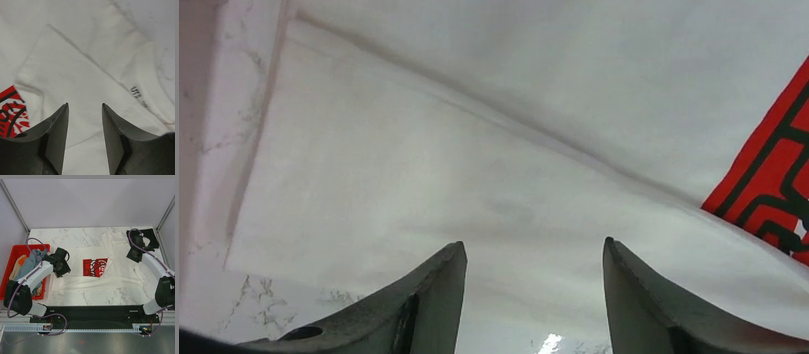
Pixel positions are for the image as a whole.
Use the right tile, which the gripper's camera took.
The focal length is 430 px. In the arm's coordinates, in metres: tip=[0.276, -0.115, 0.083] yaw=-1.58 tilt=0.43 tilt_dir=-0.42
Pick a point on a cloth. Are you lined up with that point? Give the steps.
Cloth: pixel (509, 98)
Going straight down, the gripper lands at: (506, 168)
Offset right in the picture ≈ 0.003 m
Offset up in the picture ≈ 0.035 m
Picture right, in the arm's axes = (cos(yaw), sin(yaw)) = (cos(-1.58), sin(-1.58)) = (-0.009, -1.000)
Picture up, in the arm's axes = (-sin(yaw), cos(yaw)) = (1.000, -0.009)
Move = offset right × picture right + offset up × picture up = 0.003 × (-0.009, -1.000) + 0.035 × (1.000, -0.009) = (0.035, -0.003) m
New position = tip + move = (0.276, -0.115) + (0.035, -0.003) = (0.311, -0.118) m
Length of the move = √(0.035² + (-0.003)²) = 0.035 m
Lined up (within 0.02 m)? 0.035 ≥ 0.02, so no
